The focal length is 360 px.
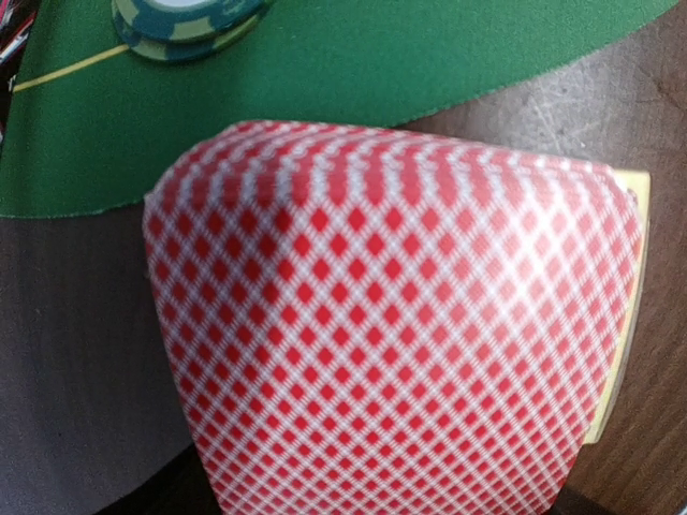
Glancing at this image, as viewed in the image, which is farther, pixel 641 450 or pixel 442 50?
pixel 641 450

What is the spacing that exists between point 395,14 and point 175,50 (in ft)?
0.144

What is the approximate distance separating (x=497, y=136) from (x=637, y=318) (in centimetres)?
6.7

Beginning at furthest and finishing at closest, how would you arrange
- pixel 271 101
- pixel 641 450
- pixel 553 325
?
pixel 641 450 > pixel 271 101 > pixel 553 325

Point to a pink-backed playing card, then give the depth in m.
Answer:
(386, 322), 0.043 m

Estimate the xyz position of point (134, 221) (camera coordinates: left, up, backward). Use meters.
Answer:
(0.051, 0.011, -0.074)

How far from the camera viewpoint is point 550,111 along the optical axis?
0.065m

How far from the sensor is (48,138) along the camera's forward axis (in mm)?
65

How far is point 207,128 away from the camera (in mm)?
66

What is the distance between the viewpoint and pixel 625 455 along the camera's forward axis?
99 mm

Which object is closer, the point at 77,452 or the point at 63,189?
the point at 63,189

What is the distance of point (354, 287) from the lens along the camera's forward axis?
42 millimetres

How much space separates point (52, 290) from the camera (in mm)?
80

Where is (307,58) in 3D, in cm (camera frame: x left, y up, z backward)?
(0.9, 4.1, -6.1)

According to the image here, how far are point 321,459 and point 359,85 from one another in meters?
0.067

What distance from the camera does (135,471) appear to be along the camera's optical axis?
0.102m

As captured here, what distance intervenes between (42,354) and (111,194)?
68 millimetres

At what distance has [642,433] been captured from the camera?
3.75 inches
